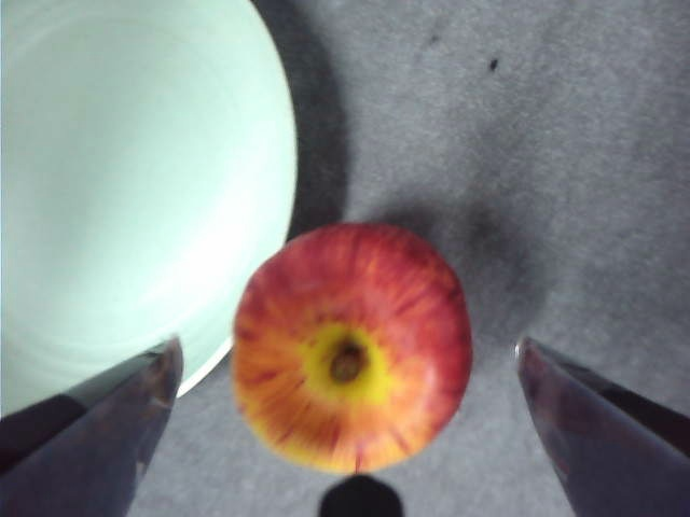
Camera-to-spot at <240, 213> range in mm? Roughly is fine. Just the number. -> 197
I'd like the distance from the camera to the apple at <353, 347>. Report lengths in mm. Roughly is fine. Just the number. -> 122
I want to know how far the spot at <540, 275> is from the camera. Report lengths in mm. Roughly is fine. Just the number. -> 171
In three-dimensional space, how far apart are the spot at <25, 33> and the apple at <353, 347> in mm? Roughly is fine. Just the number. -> 227
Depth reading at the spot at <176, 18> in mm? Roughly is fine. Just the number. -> 202
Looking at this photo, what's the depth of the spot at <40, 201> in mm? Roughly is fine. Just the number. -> 221
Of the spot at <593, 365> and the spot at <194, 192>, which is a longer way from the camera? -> spot at <194, 192>
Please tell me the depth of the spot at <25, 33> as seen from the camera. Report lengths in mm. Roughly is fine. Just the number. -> 228
